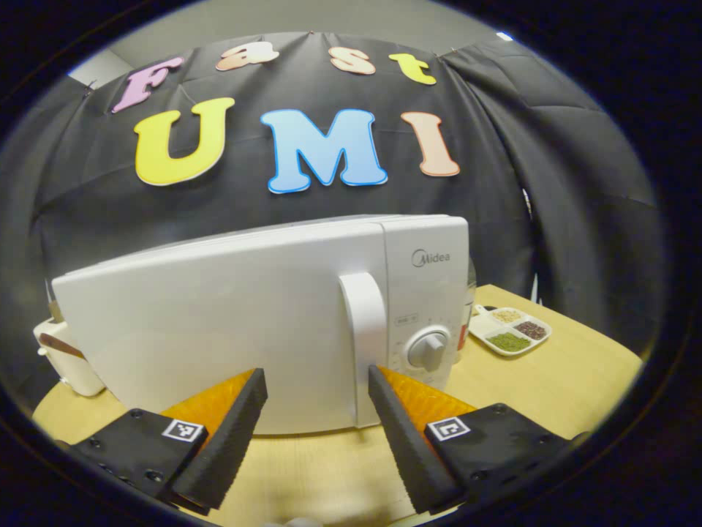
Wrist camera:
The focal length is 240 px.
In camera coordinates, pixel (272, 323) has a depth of 15.2 centimetres.
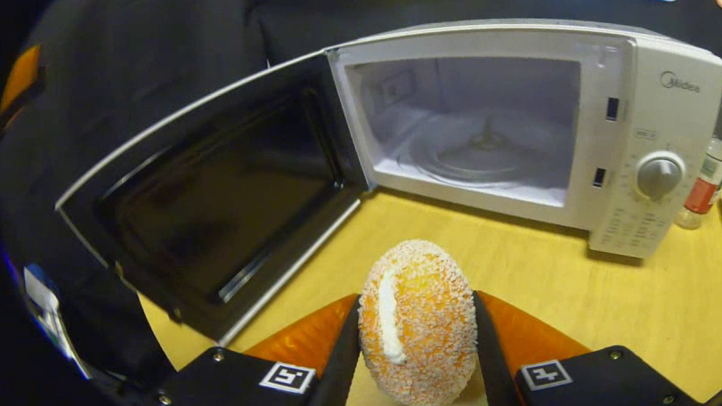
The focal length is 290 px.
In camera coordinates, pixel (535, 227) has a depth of 29.2 centimetres.
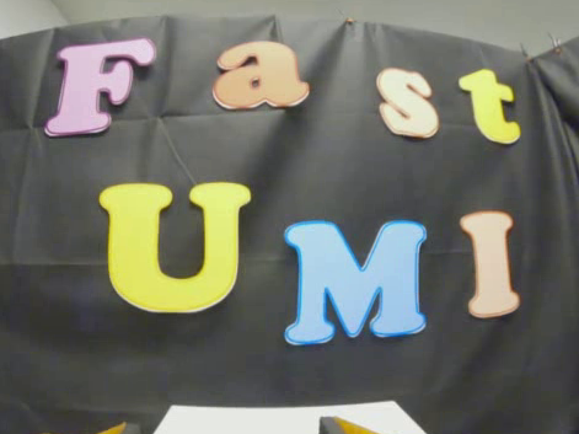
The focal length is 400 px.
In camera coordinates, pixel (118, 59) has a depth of 100.5 centimetres.
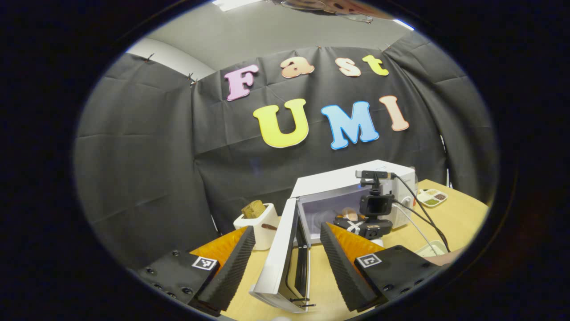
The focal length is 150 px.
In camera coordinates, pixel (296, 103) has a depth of 86.6 centimetres.
